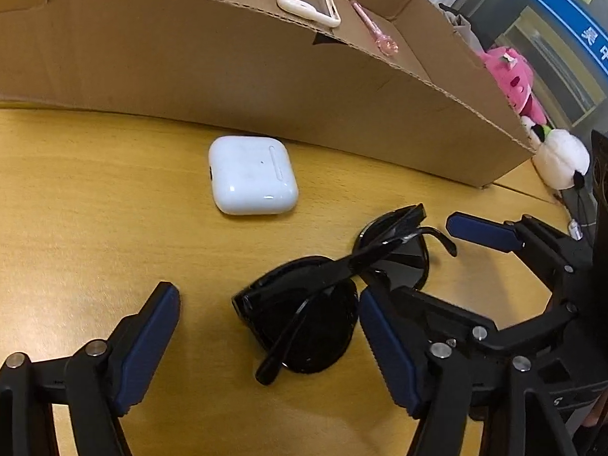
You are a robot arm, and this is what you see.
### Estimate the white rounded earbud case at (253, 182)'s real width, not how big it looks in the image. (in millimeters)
41 mm

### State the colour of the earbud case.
White

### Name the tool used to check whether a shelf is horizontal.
A spirit level

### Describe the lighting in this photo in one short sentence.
The scene is lit well enough to see the objects on the table clearly.

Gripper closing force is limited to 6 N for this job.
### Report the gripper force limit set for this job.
6 N

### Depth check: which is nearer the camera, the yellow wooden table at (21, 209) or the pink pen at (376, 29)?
The yellow wooden table

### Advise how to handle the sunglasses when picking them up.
Grip gently by the frame, avoiding the lenses

